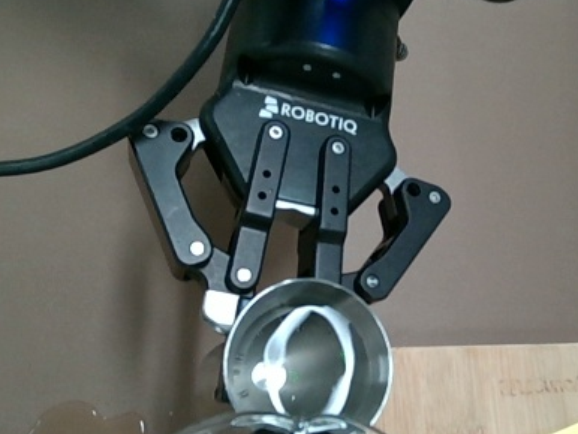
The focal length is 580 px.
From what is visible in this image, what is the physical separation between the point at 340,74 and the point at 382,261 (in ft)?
0.222

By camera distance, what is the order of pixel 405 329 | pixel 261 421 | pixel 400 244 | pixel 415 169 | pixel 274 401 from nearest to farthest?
pixel 261 421, pixel 274 401, pixel 400 244, pixel 405 329, pixel 415 169

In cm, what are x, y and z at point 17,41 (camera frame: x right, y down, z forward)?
(-18.2, -11.8, 40.8)

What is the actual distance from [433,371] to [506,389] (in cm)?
4.8

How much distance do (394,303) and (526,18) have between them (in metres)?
0.270

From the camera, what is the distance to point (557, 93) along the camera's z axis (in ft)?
1.454

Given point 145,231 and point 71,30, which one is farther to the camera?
point 71,30

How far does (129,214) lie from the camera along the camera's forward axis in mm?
375

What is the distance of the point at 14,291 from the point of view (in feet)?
1.154

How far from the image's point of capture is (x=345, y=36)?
0.662 ft

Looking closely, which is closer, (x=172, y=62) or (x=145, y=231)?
(x=145, y=231)

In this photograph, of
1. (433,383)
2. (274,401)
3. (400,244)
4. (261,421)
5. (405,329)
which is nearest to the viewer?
(261,421)

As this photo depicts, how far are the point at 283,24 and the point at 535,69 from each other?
320 millimetres

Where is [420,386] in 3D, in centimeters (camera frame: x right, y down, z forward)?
(7.8, 10.1, 33.6)

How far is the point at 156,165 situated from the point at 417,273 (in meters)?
0.230

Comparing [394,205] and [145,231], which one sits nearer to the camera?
[394,205]

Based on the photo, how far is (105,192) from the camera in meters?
0.378

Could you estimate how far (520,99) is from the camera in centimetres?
43.7

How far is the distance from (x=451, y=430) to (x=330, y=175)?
0.206m

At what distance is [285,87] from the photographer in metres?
0.212

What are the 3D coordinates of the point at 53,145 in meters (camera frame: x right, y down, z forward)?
(-0.150, -0.045, 0.385)

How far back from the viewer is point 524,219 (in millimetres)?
402

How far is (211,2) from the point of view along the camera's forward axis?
1.429ft
